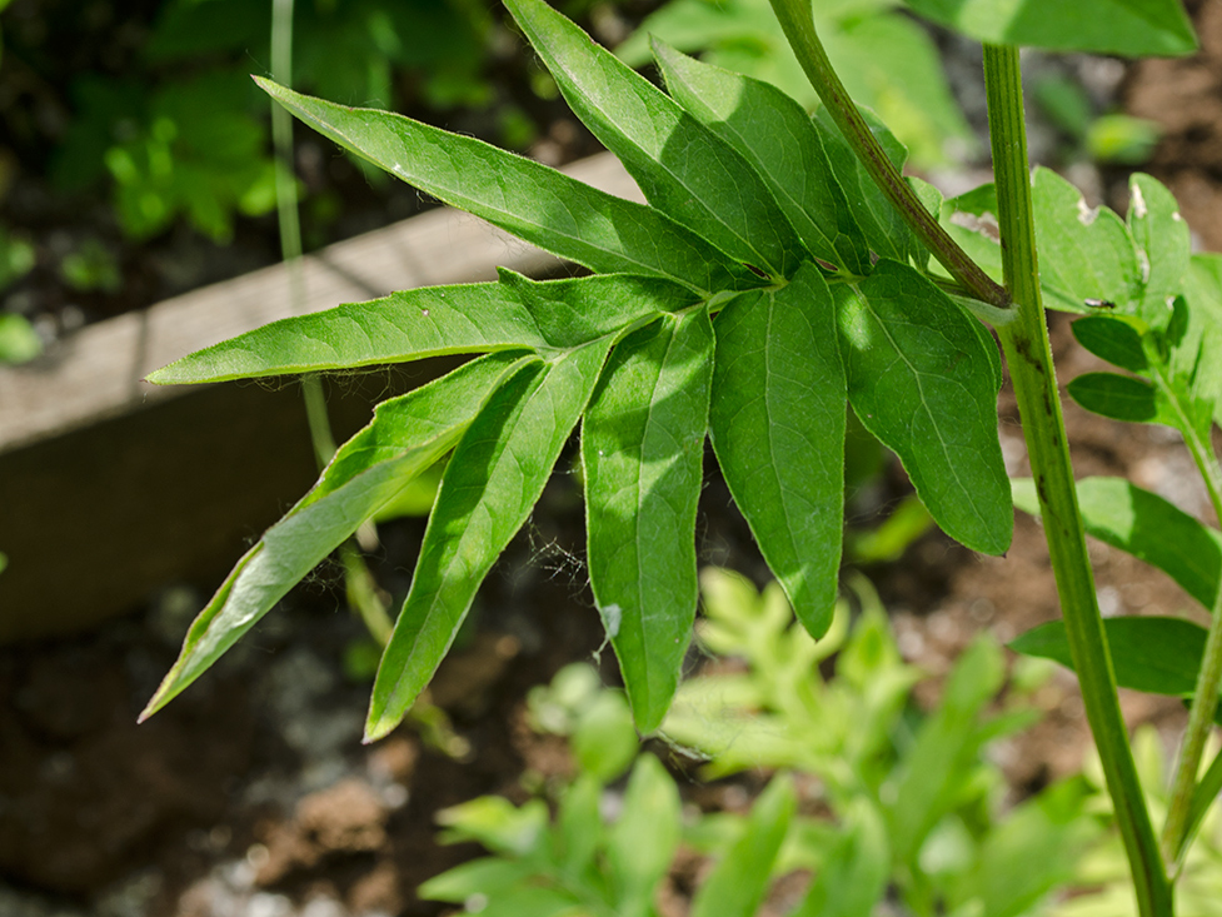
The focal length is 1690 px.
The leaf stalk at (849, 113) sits 23.3 cm from the camera.
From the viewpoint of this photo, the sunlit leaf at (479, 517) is 23.9 cm away.
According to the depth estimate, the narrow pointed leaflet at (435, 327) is 24.0 cm from the camera.
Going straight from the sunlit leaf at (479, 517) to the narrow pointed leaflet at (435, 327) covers 2.7 cm.
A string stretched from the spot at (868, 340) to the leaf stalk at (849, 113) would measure 3.6 cm.
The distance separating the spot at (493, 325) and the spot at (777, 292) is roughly 4.3 cm.
